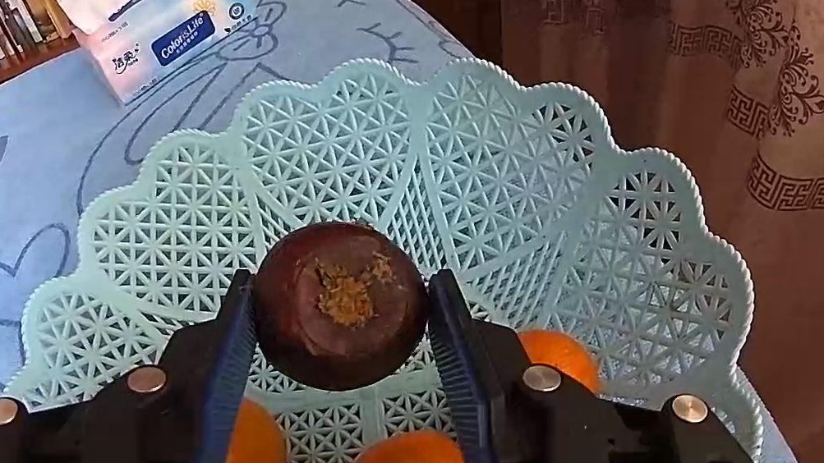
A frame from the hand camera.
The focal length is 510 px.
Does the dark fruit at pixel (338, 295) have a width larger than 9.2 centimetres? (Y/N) N
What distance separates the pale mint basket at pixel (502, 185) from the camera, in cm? Roughly 17.8 centimetres
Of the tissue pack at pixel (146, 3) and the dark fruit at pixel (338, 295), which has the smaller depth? The dark fruit
